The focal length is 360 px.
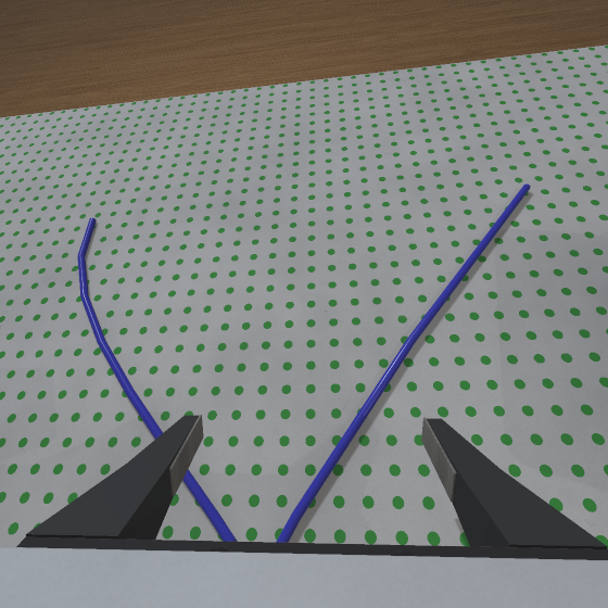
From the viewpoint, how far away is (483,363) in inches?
6.10

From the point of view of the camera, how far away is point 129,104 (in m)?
0.304

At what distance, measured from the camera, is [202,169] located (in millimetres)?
247

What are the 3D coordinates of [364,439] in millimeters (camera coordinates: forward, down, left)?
(145, 55, -25)

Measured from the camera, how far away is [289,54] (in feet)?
7.263

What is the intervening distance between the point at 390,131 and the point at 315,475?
219mm

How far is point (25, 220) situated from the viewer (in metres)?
0.242

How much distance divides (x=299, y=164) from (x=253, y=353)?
13.6cm

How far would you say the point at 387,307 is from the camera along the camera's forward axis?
17.5cm

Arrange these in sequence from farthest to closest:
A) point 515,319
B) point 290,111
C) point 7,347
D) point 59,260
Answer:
point 290,111 → point 59,260 → point 7,347 → point 515,319

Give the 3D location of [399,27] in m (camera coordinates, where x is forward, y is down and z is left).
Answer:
(2.221, -1.726, -0.593)

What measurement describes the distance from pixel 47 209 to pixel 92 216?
0.039 m

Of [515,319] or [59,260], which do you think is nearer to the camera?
[515,319]

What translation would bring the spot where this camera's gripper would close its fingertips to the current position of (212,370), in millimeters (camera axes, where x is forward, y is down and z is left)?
(46, -11, 46)

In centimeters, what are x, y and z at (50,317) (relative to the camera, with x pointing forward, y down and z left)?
(19.7, 0.8, 14.0)

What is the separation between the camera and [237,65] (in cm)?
222.4

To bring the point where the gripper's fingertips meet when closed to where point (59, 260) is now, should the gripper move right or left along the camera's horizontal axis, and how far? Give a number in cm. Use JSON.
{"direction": "left", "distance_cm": 15.4}

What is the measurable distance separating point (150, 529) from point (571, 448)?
0.481ft

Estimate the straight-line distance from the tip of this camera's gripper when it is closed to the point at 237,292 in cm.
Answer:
9.1

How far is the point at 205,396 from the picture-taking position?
16.3 centimetres

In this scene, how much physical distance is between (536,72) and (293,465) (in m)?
0.312

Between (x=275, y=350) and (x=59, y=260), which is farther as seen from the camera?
(x=59, y=260)

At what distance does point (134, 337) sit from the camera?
184 millimetres

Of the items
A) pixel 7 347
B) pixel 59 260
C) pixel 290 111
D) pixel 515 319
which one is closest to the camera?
pixel 515 319

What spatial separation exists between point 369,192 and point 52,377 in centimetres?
19.9

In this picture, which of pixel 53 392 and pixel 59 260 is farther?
pixel 59 260
